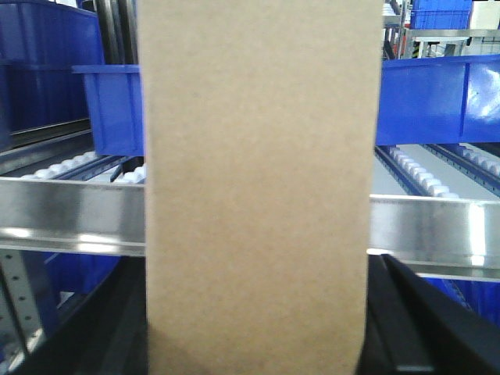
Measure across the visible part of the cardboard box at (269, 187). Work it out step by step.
True size ≈ 4.6 cm
Opposite edges: (145, 187), (369, 187)
Size in pixels = 369 − 145 = 224 px
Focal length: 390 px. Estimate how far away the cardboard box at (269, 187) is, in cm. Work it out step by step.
Depth = focal length × true size ÷ size in pixels = 390 × 4.6 ÷ 224 = 8.0 cm
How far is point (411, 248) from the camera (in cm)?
46.2
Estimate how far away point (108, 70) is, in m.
0.725
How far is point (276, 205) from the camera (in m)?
0.078
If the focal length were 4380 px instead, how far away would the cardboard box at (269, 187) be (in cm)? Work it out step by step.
Depth = focal length × true size ÷ size in pixels = 4380 × 4.6 ÷ 224 = 89.9 cm
